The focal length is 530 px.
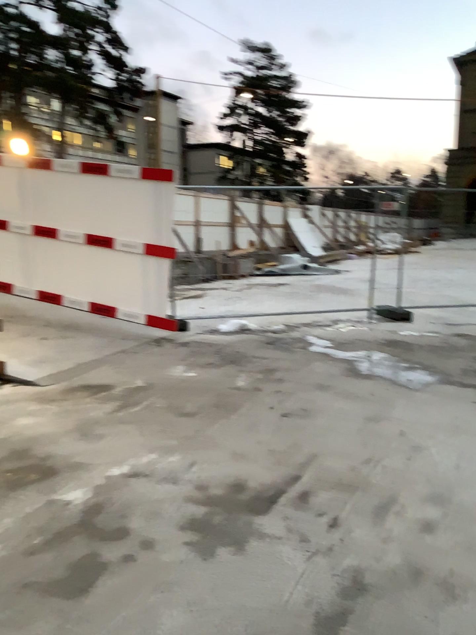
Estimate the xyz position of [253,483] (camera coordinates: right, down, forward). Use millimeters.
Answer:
(91, 987, 3002)

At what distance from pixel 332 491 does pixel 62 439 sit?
1833mm

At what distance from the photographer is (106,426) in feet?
12.4

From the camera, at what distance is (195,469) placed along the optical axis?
3172mm

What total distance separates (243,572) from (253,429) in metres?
1.57

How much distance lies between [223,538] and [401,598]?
82cm

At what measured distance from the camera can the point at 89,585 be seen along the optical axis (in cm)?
214

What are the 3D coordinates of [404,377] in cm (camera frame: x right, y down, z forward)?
(154, 61, 486)

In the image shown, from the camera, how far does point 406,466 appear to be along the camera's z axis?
3201 mm

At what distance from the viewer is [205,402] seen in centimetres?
429

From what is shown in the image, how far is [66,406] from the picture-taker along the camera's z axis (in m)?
4.17

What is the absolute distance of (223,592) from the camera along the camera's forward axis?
83.1 inches

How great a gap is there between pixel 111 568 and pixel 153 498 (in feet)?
1.91

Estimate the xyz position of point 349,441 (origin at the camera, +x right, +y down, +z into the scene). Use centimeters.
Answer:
(76, 88, 355)

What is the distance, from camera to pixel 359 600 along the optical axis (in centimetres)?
209

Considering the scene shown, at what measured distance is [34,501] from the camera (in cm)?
277
